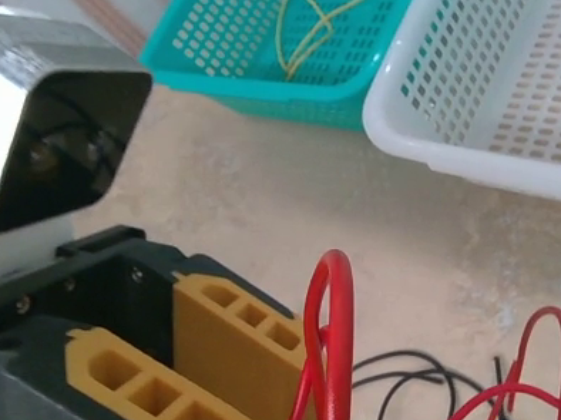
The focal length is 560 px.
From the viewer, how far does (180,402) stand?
125 millimetres

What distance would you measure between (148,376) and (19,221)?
0.05 metres

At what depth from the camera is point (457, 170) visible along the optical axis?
1.014ft

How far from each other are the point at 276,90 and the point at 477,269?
0.639 feet

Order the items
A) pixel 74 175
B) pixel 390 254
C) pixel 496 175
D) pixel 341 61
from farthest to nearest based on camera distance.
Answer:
pixel 341 61 > pixel 390 254 > pixel 496 175 > pixel 74 175

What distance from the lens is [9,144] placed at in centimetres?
11.9

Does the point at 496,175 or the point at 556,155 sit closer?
the point at 496,175

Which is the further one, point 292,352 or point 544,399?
point 544,399

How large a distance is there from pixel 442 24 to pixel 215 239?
10.83 inches

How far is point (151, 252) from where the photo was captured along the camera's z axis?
0.18 m

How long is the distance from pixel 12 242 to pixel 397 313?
29.7 centimetres

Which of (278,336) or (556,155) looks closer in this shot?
(278,336)

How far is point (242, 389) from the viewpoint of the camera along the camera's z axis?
0.16 meters

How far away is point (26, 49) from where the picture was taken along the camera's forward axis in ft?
0.40

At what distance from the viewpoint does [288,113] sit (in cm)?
51.6

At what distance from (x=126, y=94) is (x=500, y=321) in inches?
11.84

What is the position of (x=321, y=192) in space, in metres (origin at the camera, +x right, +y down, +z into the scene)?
(0.036, -0.014, 0.493)

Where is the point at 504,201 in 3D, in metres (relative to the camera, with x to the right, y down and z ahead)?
(0.163, -0.006, 0.396)

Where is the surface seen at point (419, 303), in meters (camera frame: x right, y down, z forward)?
(0.101, 0.068, 0.396)

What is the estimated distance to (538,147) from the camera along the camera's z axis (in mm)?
394

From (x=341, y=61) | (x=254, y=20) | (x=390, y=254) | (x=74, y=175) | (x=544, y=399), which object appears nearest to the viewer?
(x=74, y=175)

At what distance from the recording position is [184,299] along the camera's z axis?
0.544ft

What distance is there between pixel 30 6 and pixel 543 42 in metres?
0.57
